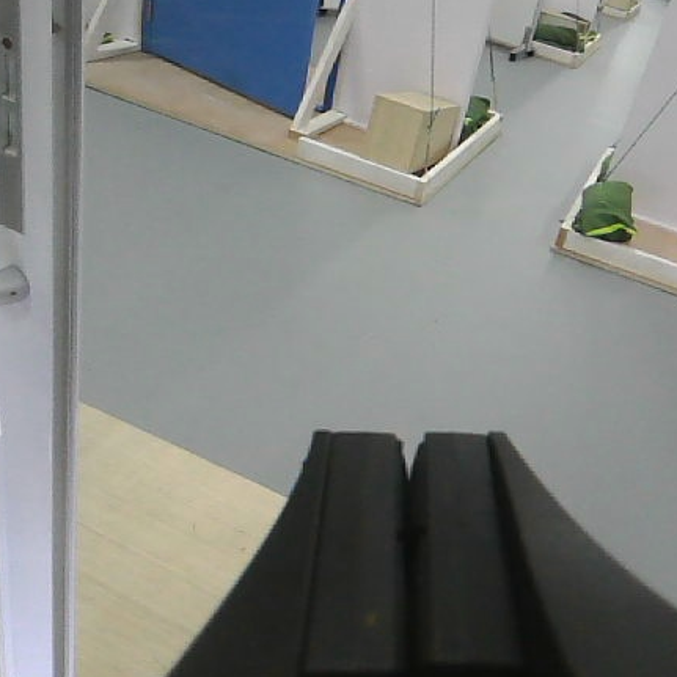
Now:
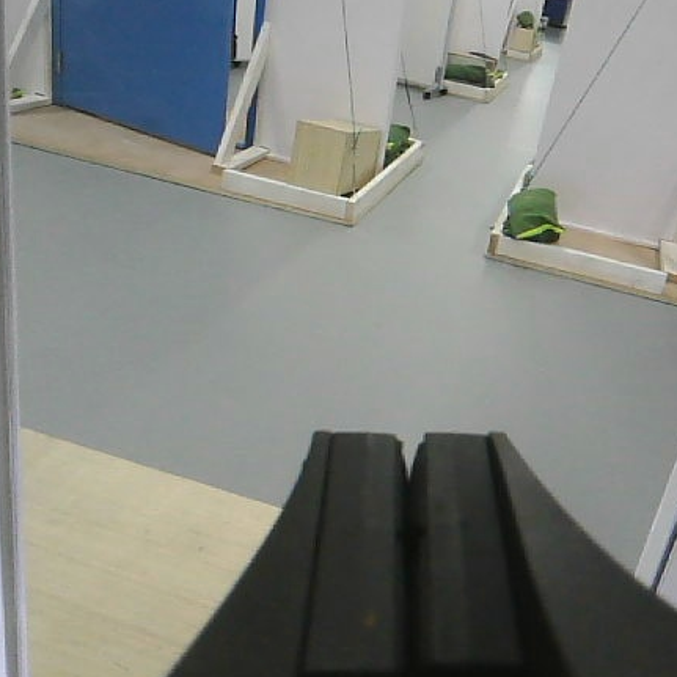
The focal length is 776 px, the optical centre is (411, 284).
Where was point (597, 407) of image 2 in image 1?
[647, 430]
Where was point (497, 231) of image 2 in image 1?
[566, 225]
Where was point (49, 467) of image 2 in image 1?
[110, 449]
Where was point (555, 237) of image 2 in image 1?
[626, 238]
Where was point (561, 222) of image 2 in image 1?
[635, 219]
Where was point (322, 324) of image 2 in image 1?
[381, 315]
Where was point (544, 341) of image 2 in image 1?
[601, 351]
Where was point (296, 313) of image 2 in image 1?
[356, 301]
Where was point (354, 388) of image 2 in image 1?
[404, 389]
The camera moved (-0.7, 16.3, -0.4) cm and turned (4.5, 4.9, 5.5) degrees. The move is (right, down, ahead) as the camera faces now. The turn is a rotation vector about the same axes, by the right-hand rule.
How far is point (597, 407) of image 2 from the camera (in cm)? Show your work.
Same point in image 1: (647, 430)
Lens distortion: small
Without the rotation = (647, 430) rotated by (-4.5, -4.9, -5.5) degrees = (595, 470)
Parallax in y = 470 - 407 = 63 px
Pixels from centre = 470 - 284 = 186 px
Depth = (focal length * move down - pixels from centre * move ahead) / parallax = (776 * 16.3 - 186 * (-0.4)) / 63 = (12648.8 - (-74.4)) / 63 = 12723.2 / 63 = 202.0 cm
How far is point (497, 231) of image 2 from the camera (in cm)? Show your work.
Same point in image 1: (566, 225)
Lens distortion: small
Without the rotation = (566, 225) rotated by (-4.5, -4.9, -5.5) degrees = (494, 275)
Parallax in y = 275 - 231 = 44 px
Pixels from centre = 275 - 284 = -9 px
Depth = (focal length * move down - pixels from centre * move ahead) / parallax = (776 * 16.3 - (-9) * (-0.4)) / 44 = (12648.8 - 3.6) / 44 = 12645.2 / 44 = 287.4 cm
